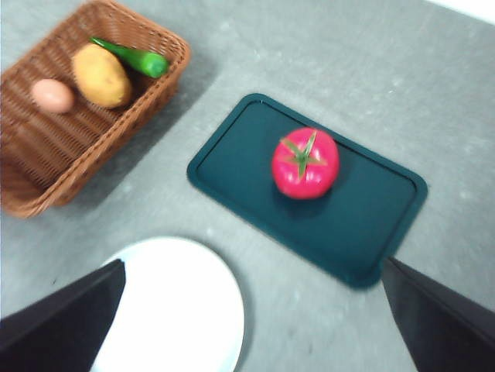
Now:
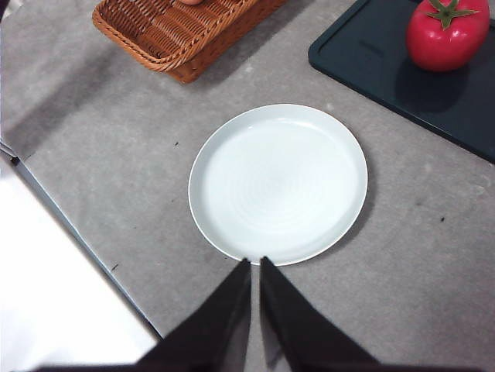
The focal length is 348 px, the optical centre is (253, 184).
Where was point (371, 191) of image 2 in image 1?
[249, 326]
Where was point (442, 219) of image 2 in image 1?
[310, 351]
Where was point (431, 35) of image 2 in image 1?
[290, 177]
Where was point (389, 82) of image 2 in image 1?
[261, 206]
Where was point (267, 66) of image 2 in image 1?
[146, 184]
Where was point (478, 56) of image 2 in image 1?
[335, 176]
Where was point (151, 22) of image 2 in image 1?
[15, 130]
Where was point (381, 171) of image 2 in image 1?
[258, 303]
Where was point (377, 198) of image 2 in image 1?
[256, 332]
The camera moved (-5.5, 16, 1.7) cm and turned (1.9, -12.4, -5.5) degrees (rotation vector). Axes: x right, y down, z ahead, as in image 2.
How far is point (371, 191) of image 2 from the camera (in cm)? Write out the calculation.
Match in image 1: (249, 326)
Lens distortion: small
Without the rotation = (249, 326) rotated by (-1.9, 12.4, 5.5) degrees = (311, 345)
Disparity in y = 345 − 191 = 154 px
Pixels from centre = 345 − 184 = 161 px
Depth = (focal length × move down − pixels from centre × move ahead) ÷ disparity = (348 × 16 − 161 × 1.7) ÷ 154 = (5568 − 273.7) ÷ 154 = 5294.3 ÷ 154 = 34.4 cm
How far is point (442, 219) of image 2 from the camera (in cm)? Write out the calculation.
Match in image 1: (310, 351)
Lens distortion: small
Without the rotation = (310, 351) rotated by (-1.9, 12.4, 5.5) degrees = (374, 384)
Disparity in y = 384 − 219 = 165 px
Pixels from centre = 384 − 184 = 200 px
Depth = (focal length × move down − pixels from centre × move ahead) ÷ disparity = (348 × 16 − 200 × 1.7) ÷ 165 = (5568 − 340) ÷ 165 = 5228 ÷ 165 = 31.7 cm
